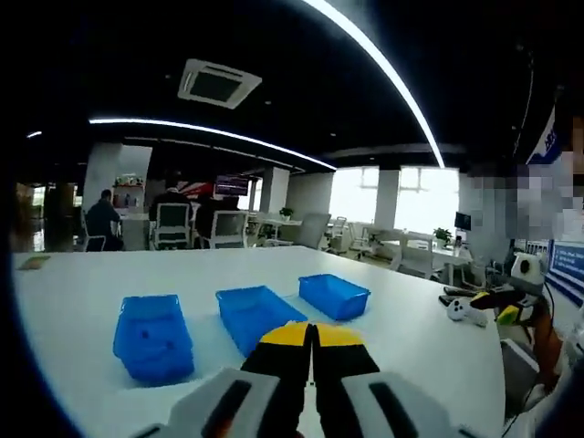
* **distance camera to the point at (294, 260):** 37.5 in
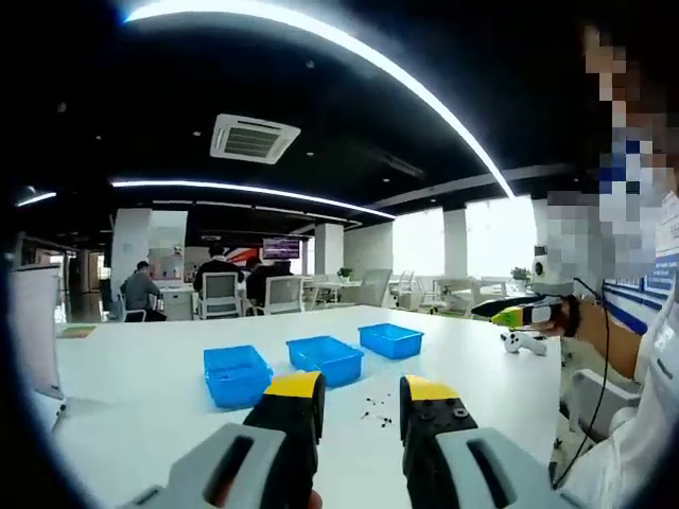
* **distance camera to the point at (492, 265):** 161.3 in
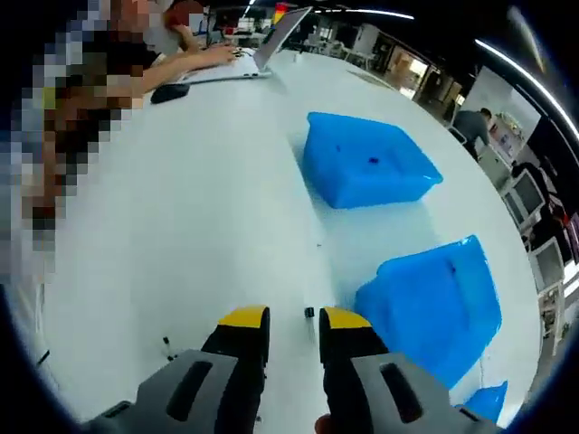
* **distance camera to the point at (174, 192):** 7.0 in
